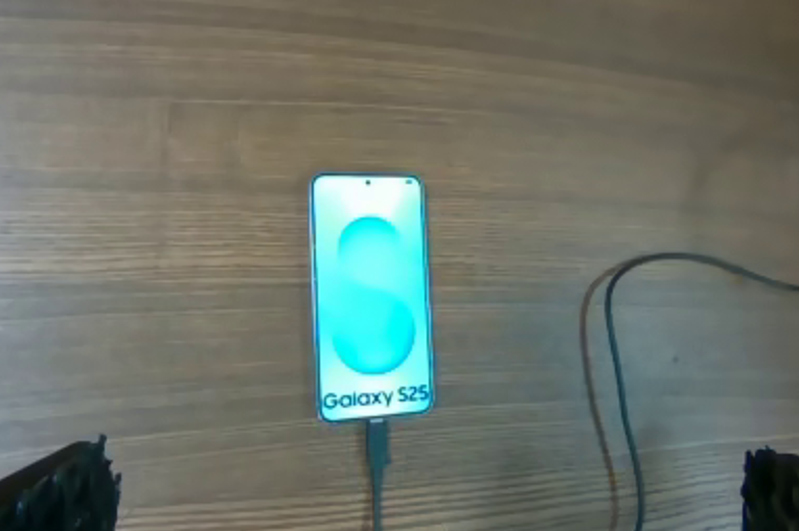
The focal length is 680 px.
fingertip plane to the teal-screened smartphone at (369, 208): 30.9 centimetres
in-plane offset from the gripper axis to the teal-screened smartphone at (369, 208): left 4.5 centimetres, down 8.9 centimetres
